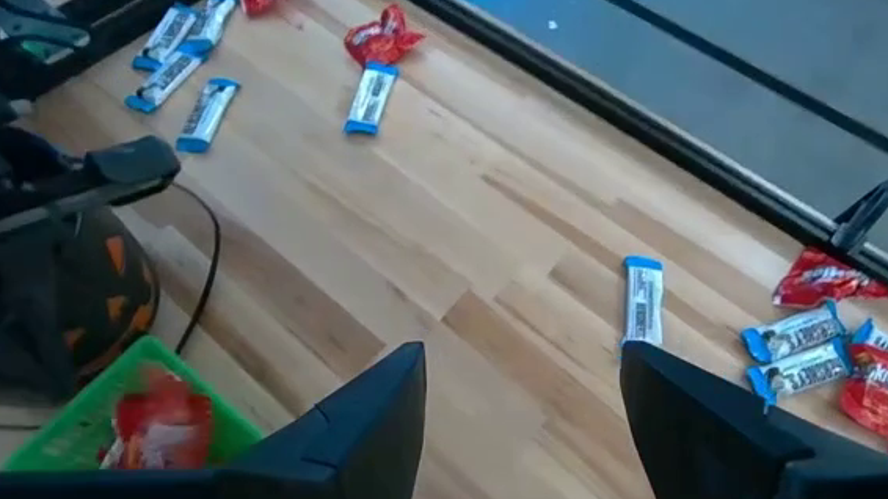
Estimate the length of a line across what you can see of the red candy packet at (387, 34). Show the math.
True size: about 7.0 cm
Edges: (357, 59), (404, 20)
Size in the image = sqrt((404 - 357)^2 + (59 - 20)^2) = 61 px
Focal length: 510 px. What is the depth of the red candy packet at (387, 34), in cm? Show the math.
Distance from the camera = focal length * true size / size in the image = 510 * 7.0 / 61 = 58.5 cm
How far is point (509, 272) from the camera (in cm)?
45.3
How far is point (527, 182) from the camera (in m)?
0.49
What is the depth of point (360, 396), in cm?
7.8
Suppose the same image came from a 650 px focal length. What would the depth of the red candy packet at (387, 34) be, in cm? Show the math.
Distance from the camera = focal length * true size / size in the image = 650 * 7.0 / 61 = 74.6 cm
